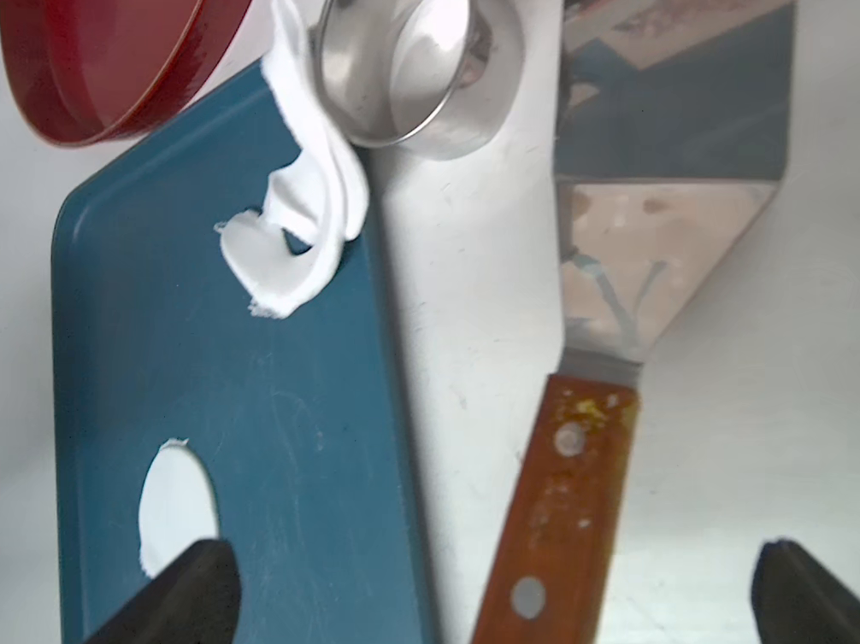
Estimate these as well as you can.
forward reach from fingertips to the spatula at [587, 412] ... 3.9 centimetres.
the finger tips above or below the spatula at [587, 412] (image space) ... Below.
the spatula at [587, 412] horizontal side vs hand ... Right.
